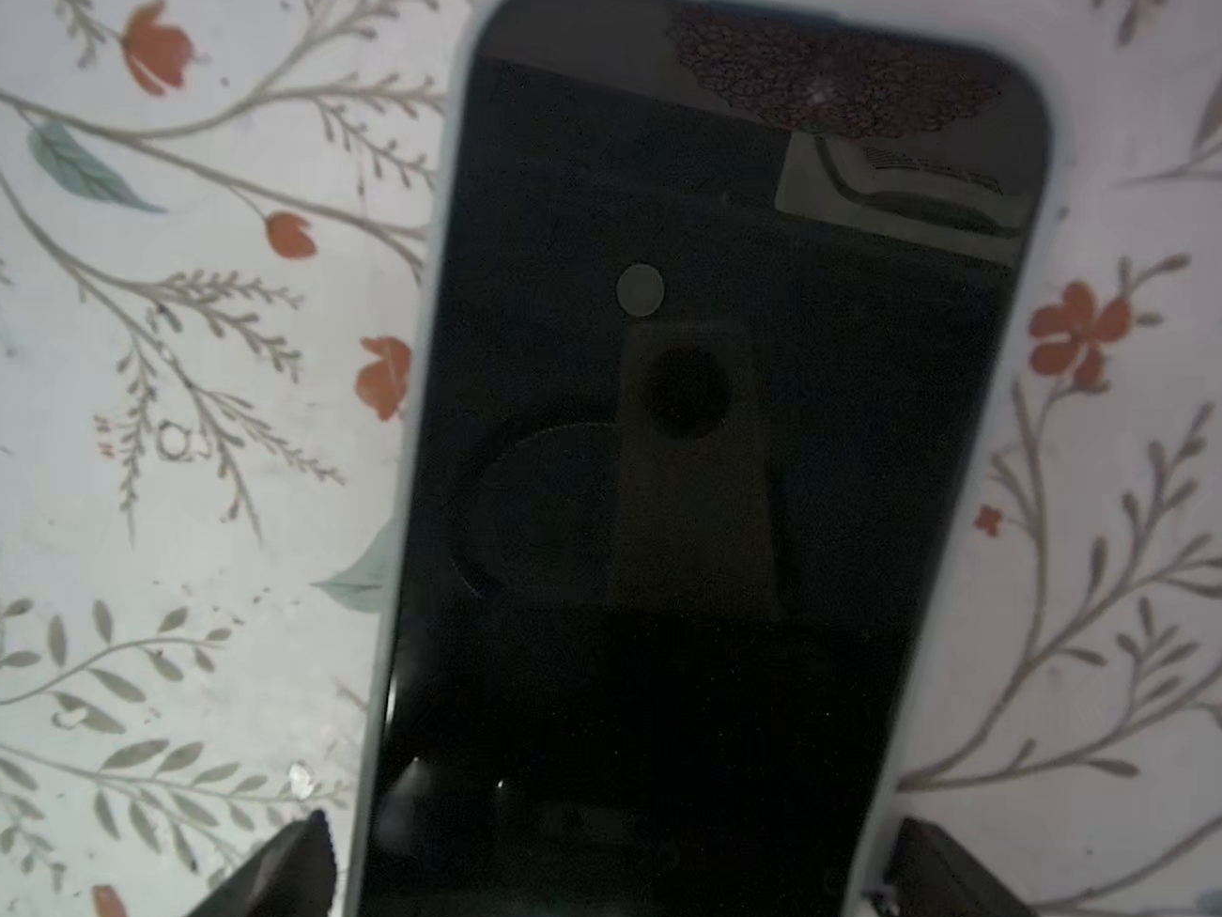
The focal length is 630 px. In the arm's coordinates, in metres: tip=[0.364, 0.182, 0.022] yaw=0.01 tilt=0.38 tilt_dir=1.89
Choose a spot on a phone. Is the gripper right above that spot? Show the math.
Phone: at (743, 185)
Going straight down, the gripper lands at: (609, 861)
Error right in the picture ≈ 0.018 m
Error up in the picture ≈ 0.088 m
Picture right, in the arm's axes = (cos(yaw), sin(yaw)) = (cos(0.01), sin(0.01)) = (1.000, 0.010)
Picture up, in the arm's axes = (-sin(yaw), cos(yaw)) = (-0.010, 1.000)
Move = error right · picture right + error up · picture up = 0.018 · (1.000, 0.010) + 0.088 · (-0.010, 1.000) = (0.017, 0.088) m
New position = tip + move = (0.364, 0.182) + (0.017, 0.088) = (0.381, 0.270) m
Length of the move = √(0.017² + 0.088²) = 0.090 m
Lined up (within 0.02 m)? 0.090 ≥ 0.02, so no
